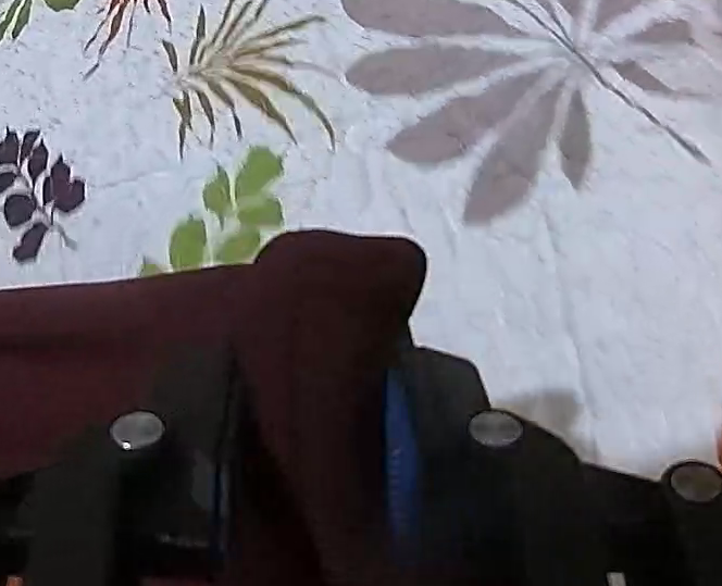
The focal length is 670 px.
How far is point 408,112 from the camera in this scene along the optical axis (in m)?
0.274

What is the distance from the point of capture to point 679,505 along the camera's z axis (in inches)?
2.82

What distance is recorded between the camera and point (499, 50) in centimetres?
26.8

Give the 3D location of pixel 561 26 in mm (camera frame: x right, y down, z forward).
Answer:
(88, -111, 260)

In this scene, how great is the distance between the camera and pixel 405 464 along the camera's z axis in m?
0.084

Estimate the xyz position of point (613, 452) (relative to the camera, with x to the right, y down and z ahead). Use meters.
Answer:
(0.086, 0.058, 0.214)

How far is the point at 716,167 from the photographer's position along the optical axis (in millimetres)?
226

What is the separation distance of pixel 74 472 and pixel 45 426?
4.94 inches

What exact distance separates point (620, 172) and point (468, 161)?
61 millimetres

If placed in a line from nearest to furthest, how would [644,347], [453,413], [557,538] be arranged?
[557,538] → [453,413] → [644,347]

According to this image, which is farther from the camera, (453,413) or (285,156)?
(285,156)

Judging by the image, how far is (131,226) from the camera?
0.310m

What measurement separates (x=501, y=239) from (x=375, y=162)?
6.4 centimetres

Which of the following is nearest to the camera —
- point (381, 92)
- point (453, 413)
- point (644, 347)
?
point (453, 413)

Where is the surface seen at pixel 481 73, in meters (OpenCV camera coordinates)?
(0.052, -0.091, 0.267)

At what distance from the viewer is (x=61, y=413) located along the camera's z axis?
0.588 ft

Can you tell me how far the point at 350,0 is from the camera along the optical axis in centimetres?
30.0

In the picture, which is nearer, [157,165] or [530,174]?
[530,174]

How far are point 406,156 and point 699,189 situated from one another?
0.392 feet

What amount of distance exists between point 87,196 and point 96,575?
30.2cm

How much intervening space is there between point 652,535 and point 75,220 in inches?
12.61

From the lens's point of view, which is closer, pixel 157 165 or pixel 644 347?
pixel 644 347

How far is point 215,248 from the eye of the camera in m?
0.289
